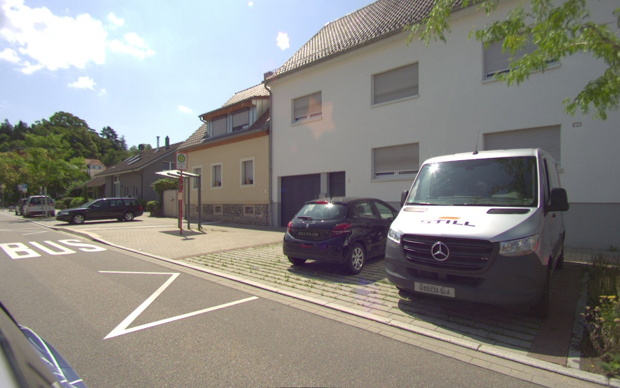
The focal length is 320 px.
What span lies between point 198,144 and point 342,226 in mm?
17688

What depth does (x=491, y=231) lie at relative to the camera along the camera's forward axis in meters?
3.65

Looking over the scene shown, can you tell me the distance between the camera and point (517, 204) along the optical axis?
3802mm

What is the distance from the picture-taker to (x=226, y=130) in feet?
60.5

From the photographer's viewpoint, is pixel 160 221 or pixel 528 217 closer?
pixel 528 217

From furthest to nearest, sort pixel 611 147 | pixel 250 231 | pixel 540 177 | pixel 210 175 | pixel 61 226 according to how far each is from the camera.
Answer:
1. pixel 210 175
2. pixel 61 226
3. pixel 250 231
4. pixel 611 147
5. pixel 540 177

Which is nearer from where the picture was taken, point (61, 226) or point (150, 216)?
point (61, 226)

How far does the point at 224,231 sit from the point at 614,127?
11.7 meters

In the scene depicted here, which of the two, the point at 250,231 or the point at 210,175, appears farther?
the point at 210,175

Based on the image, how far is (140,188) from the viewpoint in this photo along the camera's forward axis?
3573cm

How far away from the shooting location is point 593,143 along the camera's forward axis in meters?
8.49

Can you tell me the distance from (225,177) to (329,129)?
26.3 ft

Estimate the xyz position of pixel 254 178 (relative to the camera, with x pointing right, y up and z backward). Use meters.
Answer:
(-2.73, 0.77, -17.48)

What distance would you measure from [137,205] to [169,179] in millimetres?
5058

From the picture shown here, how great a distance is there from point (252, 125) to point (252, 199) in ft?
12.8

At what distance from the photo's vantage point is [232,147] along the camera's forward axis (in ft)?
61.9

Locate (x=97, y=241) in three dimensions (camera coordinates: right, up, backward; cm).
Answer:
(-626, -143, -971)

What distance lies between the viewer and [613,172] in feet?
26.3

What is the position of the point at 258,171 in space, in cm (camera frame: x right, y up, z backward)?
(-250, 111, -1729)

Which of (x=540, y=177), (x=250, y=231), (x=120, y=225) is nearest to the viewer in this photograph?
(x=540, y=177)

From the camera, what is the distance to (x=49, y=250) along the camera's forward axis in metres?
8.08

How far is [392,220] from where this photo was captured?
189 inches

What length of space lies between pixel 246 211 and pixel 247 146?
11.6ft
